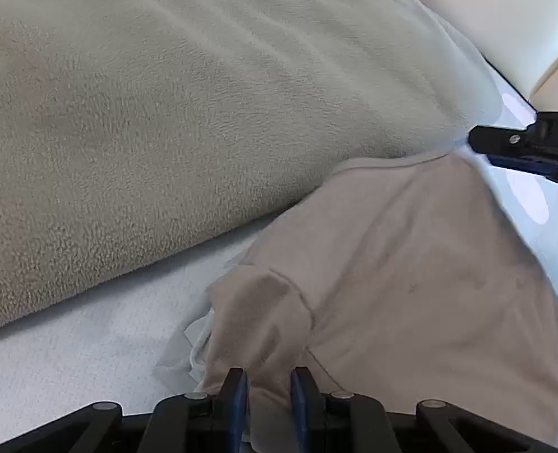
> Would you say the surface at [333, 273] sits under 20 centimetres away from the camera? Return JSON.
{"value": true}
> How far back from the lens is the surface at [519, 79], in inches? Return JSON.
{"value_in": 21.8}
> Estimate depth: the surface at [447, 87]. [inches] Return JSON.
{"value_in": 13.1}
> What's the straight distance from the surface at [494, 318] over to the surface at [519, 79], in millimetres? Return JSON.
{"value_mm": 541}
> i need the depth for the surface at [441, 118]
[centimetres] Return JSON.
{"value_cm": 31.6}
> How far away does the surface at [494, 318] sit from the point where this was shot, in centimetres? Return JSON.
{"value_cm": 18.4}
